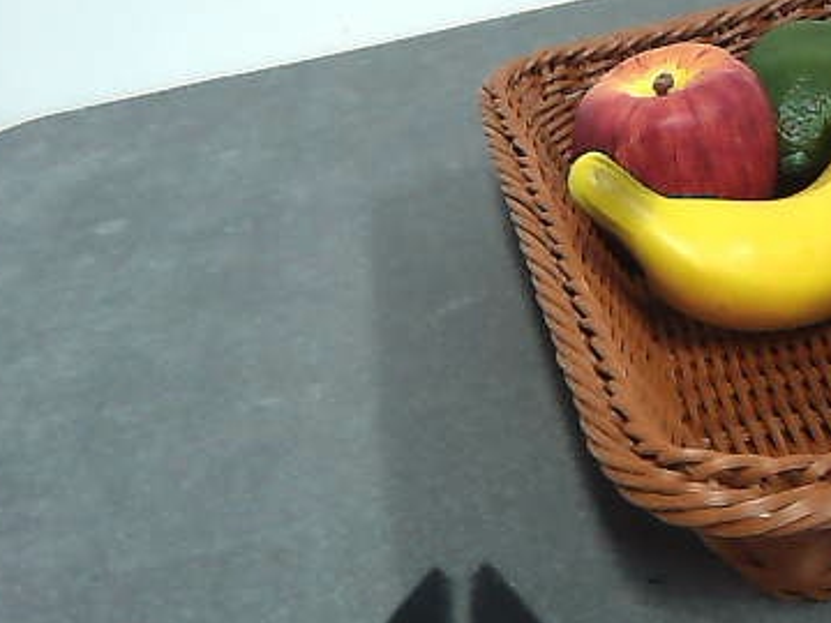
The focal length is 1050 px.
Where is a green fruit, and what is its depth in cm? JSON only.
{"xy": [811, 63], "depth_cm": 37.8}
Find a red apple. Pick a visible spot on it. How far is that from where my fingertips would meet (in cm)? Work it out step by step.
Where the fingertips would meet: at (471, 599), depth ~ 12.3 cm
Red apple: at (679, 114), depth ~ 33.5 cm
Forward = object depth - fingertip depth = 33.5 - 12.3 = 21.2 cm
Right of the fingertips ~ 6.8 cm
Down from the fingertips ~ -10.4 cm
Distance = sqrt(forward**2 + right**2 + down**2) = sqrt(21.2**2 + 6.8**2 + (-10.4)**2) = 24.6 cm
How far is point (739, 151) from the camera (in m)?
0.338
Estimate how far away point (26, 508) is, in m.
0.350
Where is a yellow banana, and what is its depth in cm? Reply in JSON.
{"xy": [797, 259], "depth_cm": 30.6}
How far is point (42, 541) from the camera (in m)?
0.334
